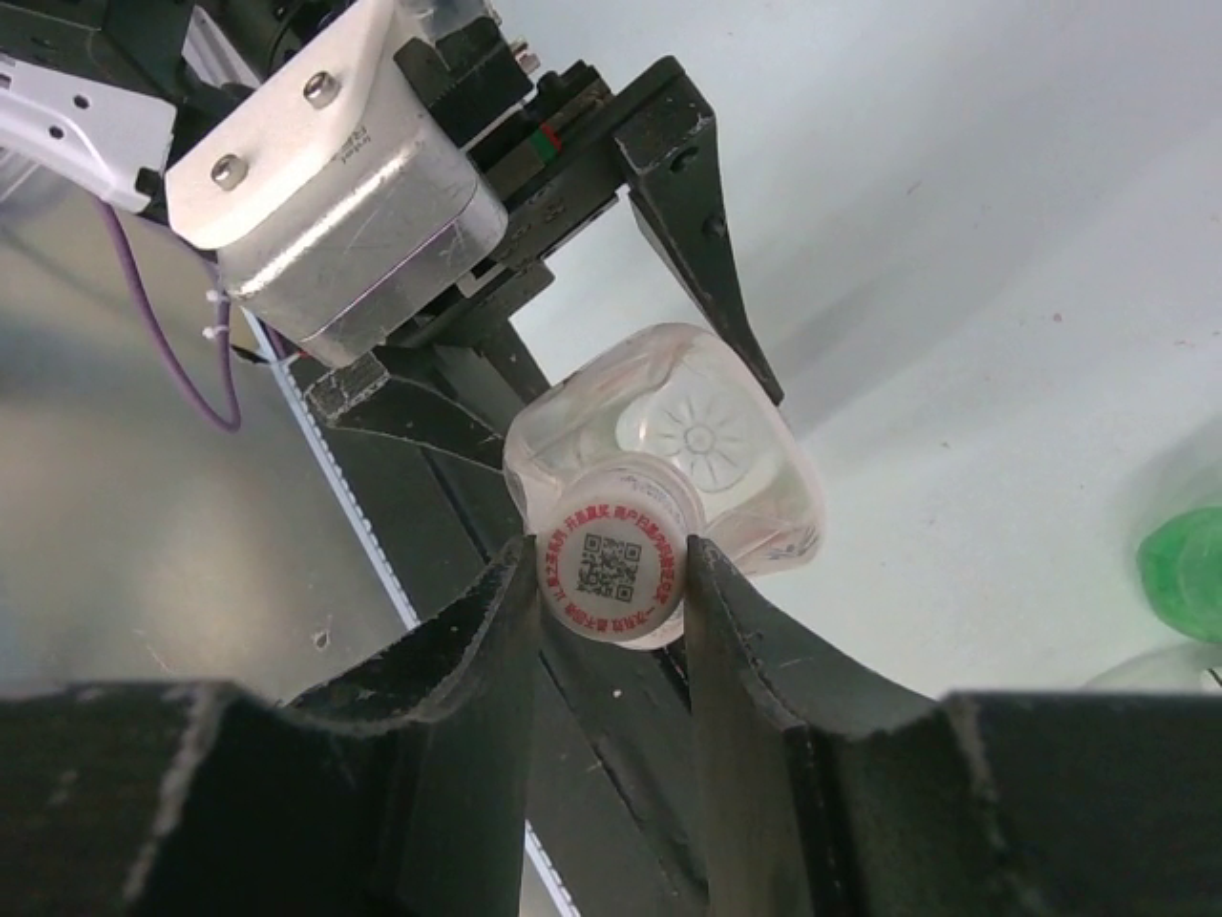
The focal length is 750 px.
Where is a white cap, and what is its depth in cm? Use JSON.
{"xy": [613, 553], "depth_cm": 13.8}
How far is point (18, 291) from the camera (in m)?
0.613
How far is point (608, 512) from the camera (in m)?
0.137
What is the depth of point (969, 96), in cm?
41.3
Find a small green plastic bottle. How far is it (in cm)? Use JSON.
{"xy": [1180, 554], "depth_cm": 31.0}
